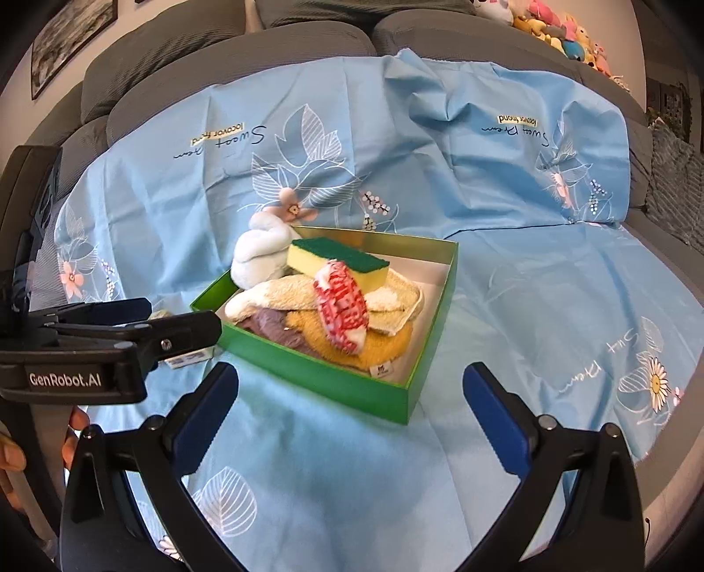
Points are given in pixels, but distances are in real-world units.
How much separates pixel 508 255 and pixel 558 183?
9.16 inches

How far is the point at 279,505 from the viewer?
0.166 m

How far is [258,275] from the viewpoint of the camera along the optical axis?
0.298m

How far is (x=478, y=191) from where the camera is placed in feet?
1.438

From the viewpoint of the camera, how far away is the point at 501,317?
11.89 inches

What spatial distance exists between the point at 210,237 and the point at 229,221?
0.141 ft

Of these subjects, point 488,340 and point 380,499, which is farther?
point 488,340

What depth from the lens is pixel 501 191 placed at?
0.435 metres

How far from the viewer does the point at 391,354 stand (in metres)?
0.251

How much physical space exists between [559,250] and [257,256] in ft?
1.593

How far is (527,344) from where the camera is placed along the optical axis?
0.263 meters

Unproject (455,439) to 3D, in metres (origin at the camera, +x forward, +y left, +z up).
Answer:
(0.196, -0.088, -0.132)

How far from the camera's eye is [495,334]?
0.936 ft

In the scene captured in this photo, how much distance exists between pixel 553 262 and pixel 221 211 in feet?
1.785

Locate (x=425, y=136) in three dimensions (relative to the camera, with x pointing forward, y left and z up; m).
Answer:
(0.396, -0.121, 0.257)

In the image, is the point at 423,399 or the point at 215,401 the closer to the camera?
the point at 215,401

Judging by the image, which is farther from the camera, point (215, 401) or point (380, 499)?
point (380, 499)
